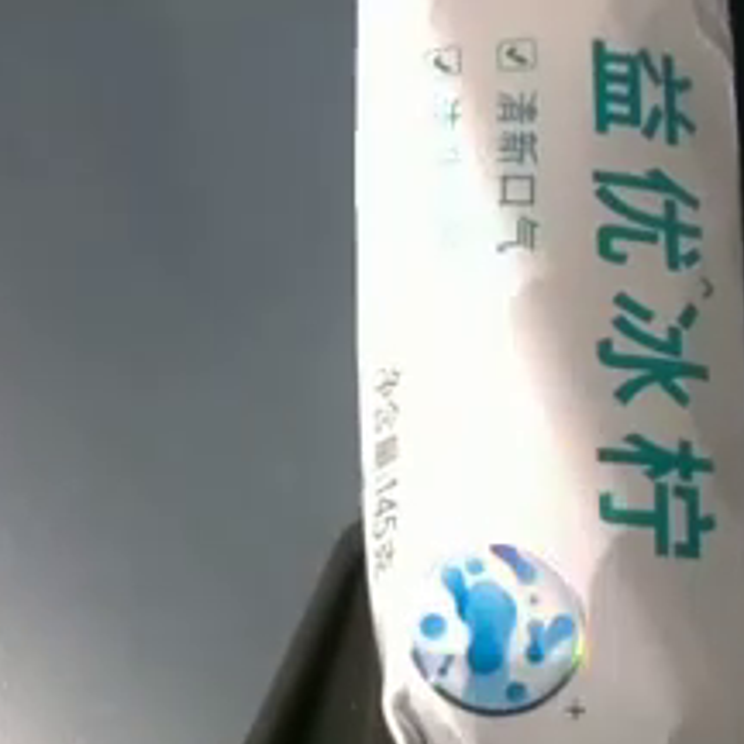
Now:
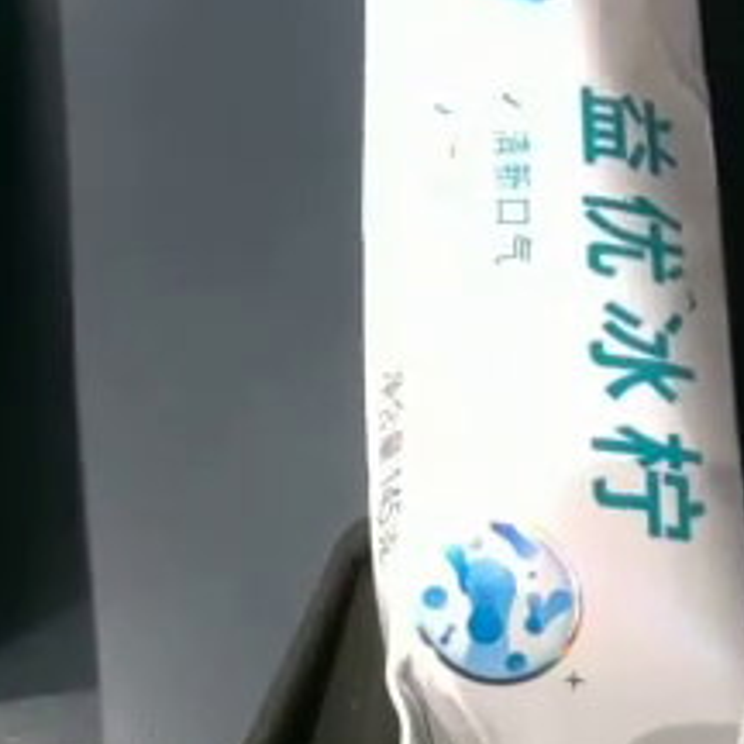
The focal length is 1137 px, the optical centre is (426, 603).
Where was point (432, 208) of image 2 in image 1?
moved
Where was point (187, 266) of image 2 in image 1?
out of view
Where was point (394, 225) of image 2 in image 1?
moved
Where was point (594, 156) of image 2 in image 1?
moved
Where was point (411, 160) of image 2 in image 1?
moved
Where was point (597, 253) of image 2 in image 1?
moved
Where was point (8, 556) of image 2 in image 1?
out of view
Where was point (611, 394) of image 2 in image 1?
moved
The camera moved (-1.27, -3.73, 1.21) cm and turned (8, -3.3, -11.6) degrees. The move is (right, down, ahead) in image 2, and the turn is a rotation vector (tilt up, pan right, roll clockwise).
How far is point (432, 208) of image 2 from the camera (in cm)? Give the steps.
In image 1: it moved, so can't triangulate
Estimated depth ≈ 10.3 cm
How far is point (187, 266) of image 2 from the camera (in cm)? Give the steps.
In image 1: out of view, so can't triangulate
Estimated depth ≈ 16.5 cm
